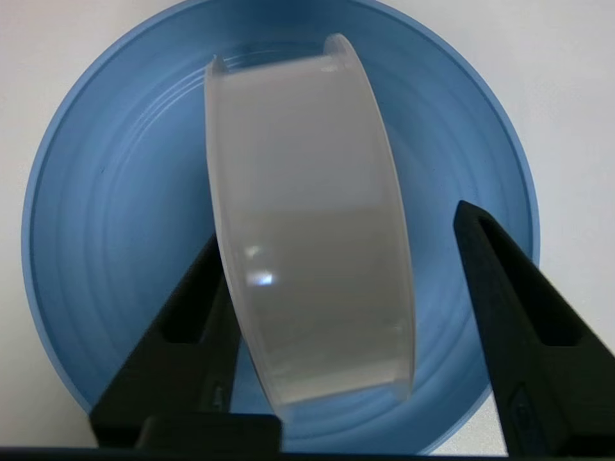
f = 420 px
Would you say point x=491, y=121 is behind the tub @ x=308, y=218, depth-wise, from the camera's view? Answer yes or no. Yes.
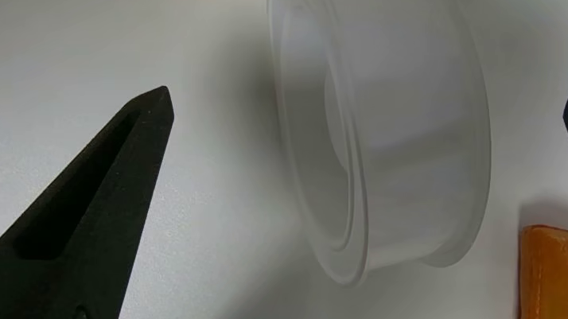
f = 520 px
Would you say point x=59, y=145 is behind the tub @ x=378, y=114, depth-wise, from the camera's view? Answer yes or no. Yes.
